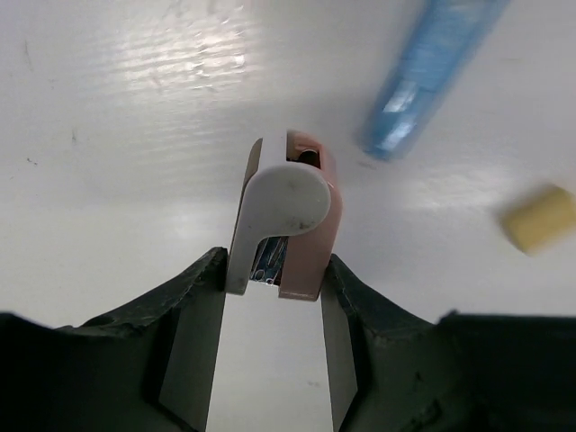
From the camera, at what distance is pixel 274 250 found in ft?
0.40

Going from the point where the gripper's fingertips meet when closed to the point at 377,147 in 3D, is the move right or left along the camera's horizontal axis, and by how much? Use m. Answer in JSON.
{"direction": "right", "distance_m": 0.047}

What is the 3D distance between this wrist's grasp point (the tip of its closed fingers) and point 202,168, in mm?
62

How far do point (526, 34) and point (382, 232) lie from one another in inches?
4.30

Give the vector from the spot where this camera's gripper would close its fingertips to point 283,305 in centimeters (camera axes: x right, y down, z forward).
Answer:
(0.3, 3.6, 6.6)

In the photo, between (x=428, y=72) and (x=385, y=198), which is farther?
(x=385, y=198)

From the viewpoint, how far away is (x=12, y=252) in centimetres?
19.7

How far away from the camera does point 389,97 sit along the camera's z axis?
0.508 ft

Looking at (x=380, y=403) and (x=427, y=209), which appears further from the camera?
(x=427, y=209)

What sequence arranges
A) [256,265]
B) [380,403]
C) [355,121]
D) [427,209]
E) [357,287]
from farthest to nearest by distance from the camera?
[427,209] → [355,121] → [256,265] → [357,287] → [380,403]

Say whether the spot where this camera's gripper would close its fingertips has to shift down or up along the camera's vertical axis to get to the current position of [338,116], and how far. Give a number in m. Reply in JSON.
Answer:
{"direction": "up", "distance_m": 0.065}

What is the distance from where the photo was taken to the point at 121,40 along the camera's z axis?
151mm

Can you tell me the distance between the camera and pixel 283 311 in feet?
0.71

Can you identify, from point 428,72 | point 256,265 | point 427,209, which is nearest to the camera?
point 256,265

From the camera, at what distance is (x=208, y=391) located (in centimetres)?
11.5

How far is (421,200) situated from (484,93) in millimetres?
57

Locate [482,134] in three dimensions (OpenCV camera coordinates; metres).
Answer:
(0.094, -0.041, 0.170)

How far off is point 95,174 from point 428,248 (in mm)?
182

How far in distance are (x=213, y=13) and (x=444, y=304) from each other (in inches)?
7.89

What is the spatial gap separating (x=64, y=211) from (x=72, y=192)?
0.042 ft

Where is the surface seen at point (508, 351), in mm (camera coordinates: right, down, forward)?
(20, 12, 32)

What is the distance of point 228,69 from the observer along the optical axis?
0.513ft

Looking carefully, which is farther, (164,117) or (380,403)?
(164,117)

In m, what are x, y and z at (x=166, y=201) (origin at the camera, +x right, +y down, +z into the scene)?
(-0.063, -0.009, 0.184)

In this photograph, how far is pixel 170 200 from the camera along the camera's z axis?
184 millimetres

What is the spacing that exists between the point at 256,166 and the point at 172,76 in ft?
0.27

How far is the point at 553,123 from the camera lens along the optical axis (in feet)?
0.55
